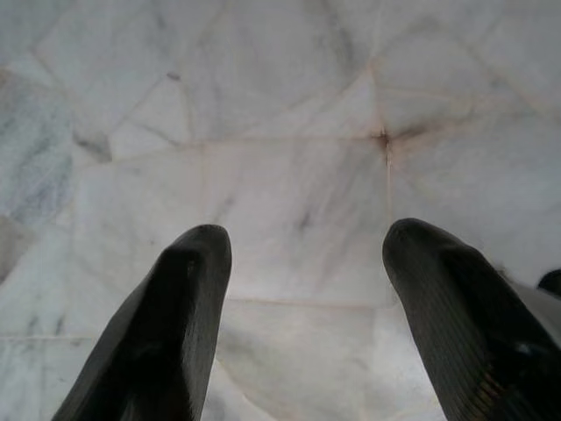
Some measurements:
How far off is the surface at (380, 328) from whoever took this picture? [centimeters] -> 65.2 centimeters
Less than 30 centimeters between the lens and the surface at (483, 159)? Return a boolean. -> False
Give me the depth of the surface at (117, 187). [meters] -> 0.809 meters
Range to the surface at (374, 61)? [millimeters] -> 692 millimeters
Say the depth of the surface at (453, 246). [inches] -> 3.0 inches
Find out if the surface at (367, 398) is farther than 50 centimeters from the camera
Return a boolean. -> True
